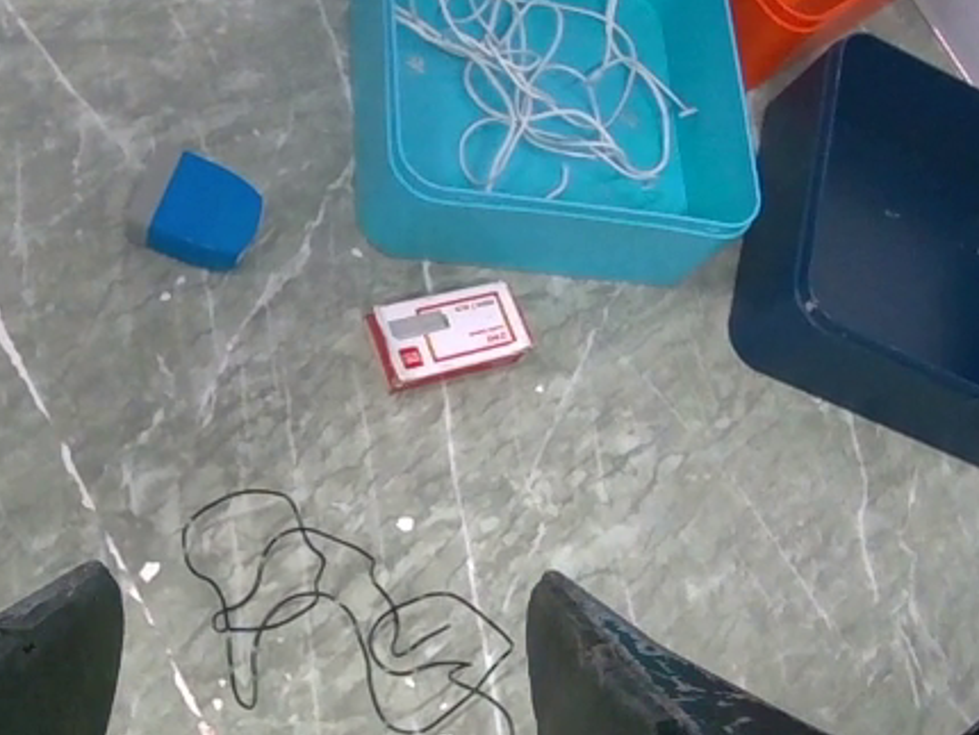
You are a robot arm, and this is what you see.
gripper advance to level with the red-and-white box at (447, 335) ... 0.249 m
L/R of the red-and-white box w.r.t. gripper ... right
